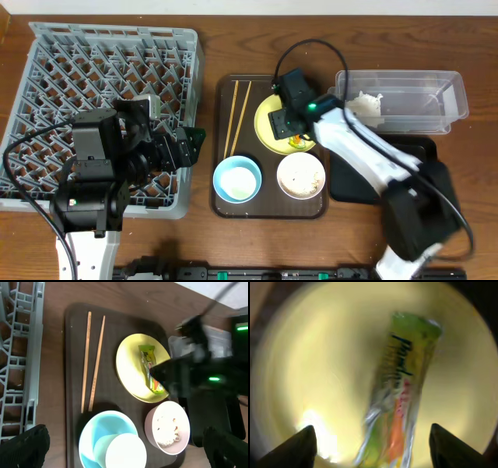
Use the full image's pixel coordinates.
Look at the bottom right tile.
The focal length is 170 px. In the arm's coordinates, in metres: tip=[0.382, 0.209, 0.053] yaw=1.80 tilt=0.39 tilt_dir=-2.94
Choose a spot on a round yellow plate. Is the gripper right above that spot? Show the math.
Round yellow plate: pixel (307, 361)
Going straight down, the gripper lands at: (369, 415)
Error right in the picture ≈ -0.052 m
Error up in the picture ≈ 0.045 m
Picture right, in the arm's axes = (cos(yaw), sin(yaw)) = (cos(1.80), sin(1.80)) = (-0.227, 0.974)
Picture up, in the arm's axes = (-sin(yaw), cos(yaw)) = (-0.974, -0.227)
Move = error right · picture right + error up · picture up = -0.052 · (-0.227, 0.974) + 0.045 · (-0.974, -0.227) = (-0.032, -0.061) m
Goal = tip + move = (0.382, 0.209) + (-0.032, -0.061) = (0.350, 0.148) m
Length of the move = √((-0.032)² + (-0.061)²) = 0.069 m
Lined up (within 0.02 m)? 0.069 ≥ 0.02, so no
